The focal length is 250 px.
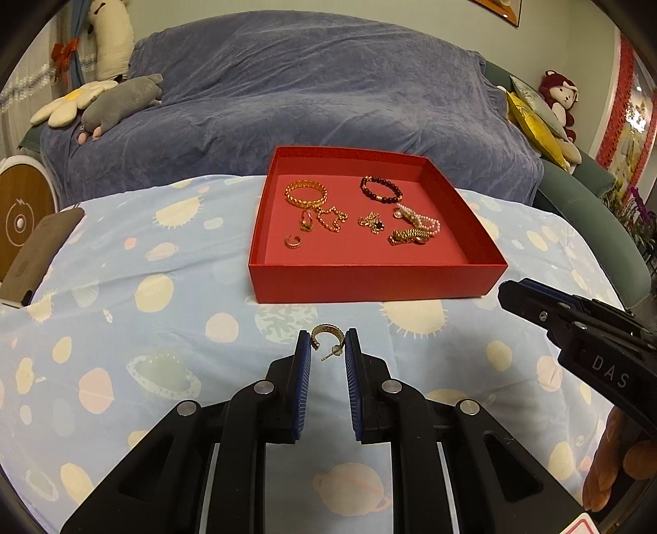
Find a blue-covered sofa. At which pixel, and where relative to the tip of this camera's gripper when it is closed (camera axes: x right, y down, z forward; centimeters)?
(308, 95), offset (-8.2, -72.4, 66.0)

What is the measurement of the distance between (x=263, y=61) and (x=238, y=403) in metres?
1.219

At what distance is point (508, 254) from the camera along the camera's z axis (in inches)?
12.06

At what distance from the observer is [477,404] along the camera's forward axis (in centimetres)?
6.4

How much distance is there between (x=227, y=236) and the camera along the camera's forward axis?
0.265 meters

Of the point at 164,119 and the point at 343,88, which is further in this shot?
the point at 343,88

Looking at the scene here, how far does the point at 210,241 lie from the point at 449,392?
10.88 inches

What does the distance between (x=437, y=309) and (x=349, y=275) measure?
102 millimetres

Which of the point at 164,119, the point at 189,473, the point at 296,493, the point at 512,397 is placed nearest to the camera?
the point at 189,473

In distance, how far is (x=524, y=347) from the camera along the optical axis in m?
0.206

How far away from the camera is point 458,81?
3.046 ft

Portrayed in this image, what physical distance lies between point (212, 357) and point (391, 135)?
2.614 feet

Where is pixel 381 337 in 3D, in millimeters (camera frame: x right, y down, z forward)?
(43, 52, 206)

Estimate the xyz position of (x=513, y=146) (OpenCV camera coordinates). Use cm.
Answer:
(83.1, -58.9, 82.1)

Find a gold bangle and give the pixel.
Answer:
[307, 194]

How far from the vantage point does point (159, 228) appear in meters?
0.265

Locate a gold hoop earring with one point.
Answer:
(322, 334)

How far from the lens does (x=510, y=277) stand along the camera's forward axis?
266 millimetres

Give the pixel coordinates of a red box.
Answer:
(369, 283)

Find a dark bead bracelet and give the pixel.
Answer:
(379, 189)

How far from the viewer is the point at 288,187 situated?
0.329 meters

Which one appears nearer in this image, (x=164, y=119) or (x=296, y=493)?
(x=296, y=493)
